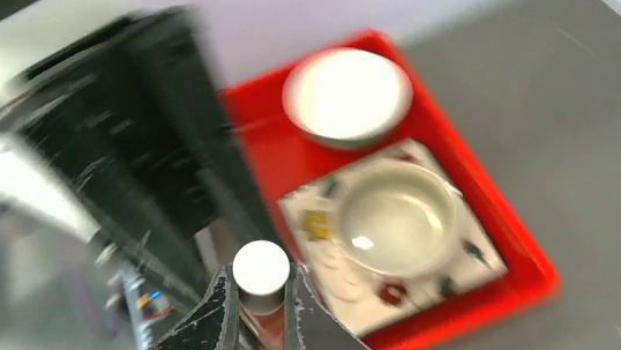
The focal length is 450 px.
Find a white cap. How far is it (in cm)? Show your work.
Location: (261, 267)
Opposite edges: (233, 267), (289, 267)
Size in the image = 289 - 233 = 56 px
Actual size ≈ 1.6 cm
Depth = focal length · actual size / size in the image = 450 · 1.6 / 56 = 12.9 cm
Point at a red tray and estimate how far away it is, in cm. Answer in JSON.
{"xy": [284, 159], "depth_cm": 67.7}
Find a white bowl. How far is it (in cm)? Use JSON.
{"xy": [345, 96], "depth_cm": 62.6}
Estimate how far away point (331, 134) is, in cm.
59.5
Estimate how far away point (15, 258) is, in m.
0.704
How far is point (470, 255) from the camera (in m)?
0.531
